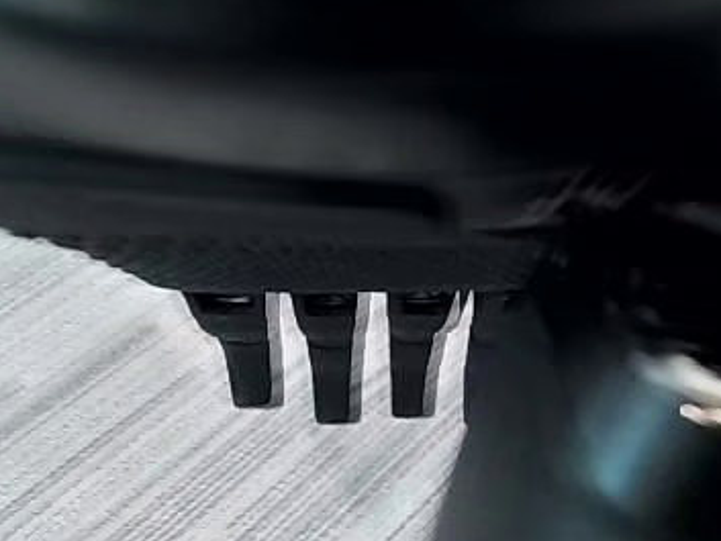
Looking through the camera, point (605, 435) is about 0.060 m away.
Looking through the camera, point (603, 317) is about 0.064 m away.
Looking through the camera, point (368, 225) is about 0.068 m away.
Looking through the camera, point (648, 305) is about 0.061 m away.
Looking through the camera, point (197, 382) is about 0.621 m away.
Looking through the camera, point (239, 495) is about 0.567 m away.
